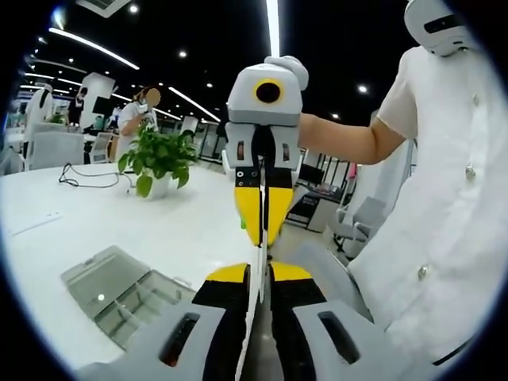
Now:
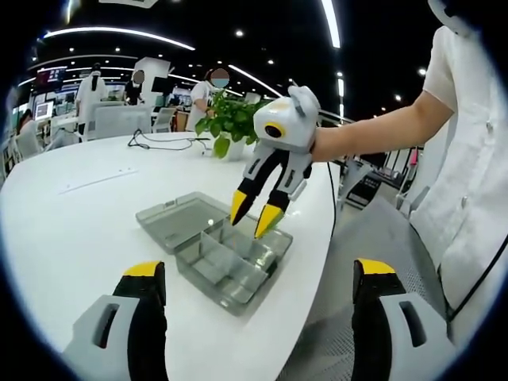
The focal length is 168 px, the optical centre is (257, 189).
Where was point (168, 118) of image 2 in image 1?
[105, 144]
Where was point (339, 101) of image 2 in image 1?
hidden
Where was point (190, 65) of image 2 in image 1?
[133, 85]
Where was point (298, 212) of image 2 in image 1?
[223, 257]
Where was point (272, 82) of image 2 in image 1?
[210, 106]
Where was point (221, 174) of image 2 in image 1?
[144, 217]
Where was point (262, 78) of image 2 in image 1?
[200, 101]
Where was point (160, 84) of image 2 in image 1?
[101, 105]
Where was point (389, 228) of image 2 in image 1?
[322, 276]
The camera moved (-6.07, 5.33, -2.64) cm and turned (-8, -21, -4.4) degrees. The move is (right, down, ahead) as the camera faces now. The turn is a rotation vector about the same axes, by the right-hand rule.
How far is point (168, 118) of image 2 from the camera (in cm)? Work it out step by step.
Same point in image 1: (105, 144)
Lens distortion: too large to triangulate
Depth by eye ≈ 250.5 cm
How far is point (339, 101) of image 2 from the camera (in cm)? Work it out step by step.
Same point in image 1: hidden, so can't triangulate
Depth by eye ≈ 453.6 cm
